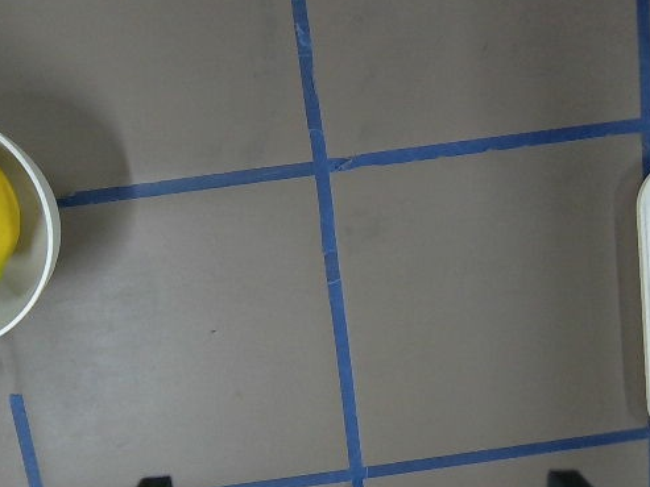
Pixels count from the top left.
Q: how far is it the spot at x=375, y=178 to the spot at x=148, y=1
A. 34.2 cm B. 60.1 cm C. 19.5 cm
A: C
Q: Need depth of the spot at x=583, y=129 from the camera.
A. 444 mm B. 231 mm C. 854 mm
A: A
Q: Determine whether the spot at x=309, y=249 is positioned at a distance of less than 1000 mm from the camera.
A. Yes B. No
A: A
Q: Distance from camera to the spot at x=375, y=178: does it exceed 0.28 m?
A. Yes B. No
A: A
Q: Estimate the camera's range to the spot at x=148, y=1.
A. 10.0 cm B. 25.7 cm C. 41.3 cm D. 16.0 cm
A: C
